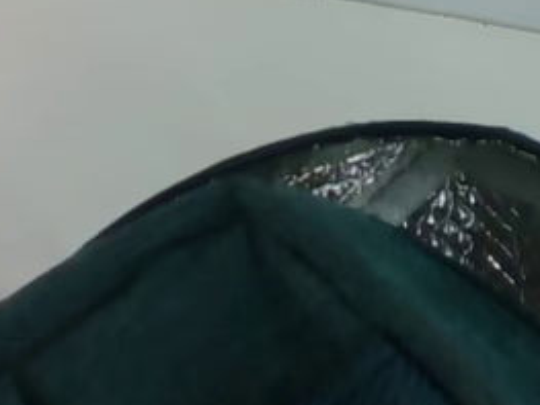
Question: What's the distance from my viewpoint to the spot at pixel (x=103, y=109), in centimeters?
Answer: 45.7 cm

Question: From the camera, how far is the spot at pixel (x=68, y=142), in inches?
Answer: 17.2 in

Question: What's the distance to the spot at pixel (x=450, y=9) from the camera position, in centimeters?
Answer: 65.1 cm

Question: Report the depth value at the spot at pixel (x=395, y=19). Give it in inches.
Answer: 24.5 in

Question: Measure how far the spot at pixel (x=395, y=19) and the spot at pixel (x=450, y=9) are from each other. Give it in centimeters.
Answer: 4.3 cm

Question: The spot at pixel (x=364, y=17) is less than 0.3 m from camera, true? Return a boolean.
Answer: False

